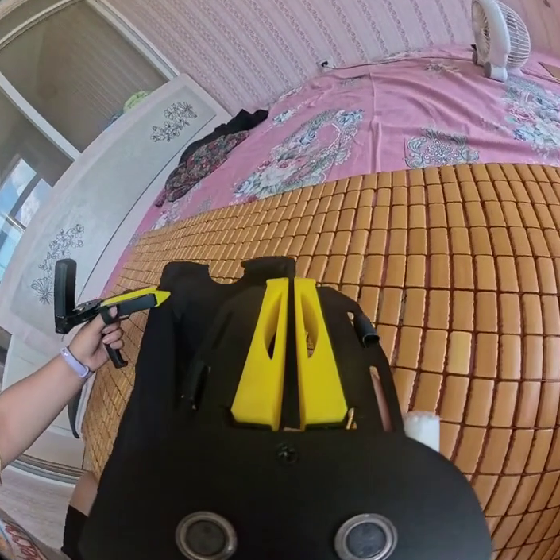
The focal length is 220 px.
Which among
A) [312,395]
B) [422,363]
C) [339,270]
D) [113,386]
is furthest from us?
[113,386]

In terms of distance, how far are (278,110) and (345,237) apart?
873mm

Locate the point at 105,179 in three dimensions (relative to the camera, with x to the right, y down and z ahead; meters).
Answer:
(-0.874, -0.493, 0.847)

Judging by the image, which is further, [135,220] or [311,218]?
[135,220]

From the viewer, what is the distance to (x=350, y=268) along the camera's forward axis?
23.7cm

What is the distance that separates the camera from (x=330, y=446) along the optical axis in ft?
0.15

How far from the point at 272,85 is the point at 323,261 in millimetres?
1388

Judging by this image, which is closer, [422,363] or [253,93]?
[422,363]

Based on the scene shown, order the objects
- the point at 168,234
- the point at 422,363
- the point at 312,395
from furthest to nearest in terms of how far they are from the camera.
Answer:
the point at 168,234
the point at 422,363
the point at 312,395

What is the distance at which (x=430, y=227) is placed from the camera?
0.675ft

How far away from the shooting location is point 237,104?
122.7 centimetres

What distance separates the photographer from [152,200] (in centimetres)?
104.2

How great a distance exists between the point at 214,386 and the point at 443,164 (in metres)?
0.36

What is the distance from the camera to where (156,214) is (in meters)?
0.95

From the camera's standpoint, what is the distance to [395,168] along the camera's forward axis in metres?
0.28

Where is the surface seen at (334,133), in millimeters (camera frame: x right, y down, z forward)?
(122, -329, 429)

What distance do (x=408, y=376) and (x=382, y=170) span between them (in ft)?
0.93

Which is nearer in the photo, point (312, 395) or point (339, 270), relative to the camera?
point (312, 395)

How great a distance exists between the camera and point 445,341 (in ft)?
0.50

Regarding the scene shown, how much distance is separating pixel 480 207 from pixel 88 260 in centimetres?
130.1

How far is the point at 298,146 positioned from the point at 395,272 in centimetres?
43.2

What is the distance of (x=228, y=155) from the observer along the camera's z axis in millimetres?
771

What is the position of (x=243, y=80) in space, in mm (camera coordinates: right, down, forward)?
(-238, -1252, 1064)
